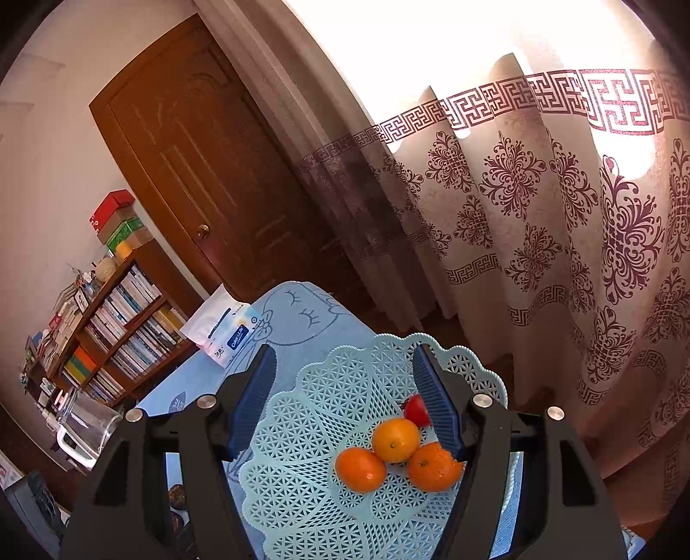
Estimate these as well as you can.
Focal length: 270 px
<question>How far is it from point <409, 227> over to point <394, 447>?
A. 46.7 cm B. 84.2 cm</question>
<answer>B.</answer>
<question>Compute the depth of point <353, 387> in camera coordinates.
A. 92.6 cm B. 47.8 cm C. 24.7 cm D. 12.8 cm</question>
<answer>C.</answer>
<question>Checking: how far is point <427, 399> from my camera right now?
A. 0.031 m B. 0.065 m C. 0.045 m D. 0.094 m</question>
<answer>D.</answer>
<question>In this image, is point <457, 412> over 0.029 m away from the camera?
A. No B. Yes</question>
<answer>B.</answer>
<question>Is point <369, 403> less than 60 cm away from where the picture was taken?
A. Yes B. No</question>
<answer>A.</answer>
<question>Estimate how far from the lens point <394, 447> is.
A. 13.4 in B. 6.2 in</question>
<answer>B.</answer>
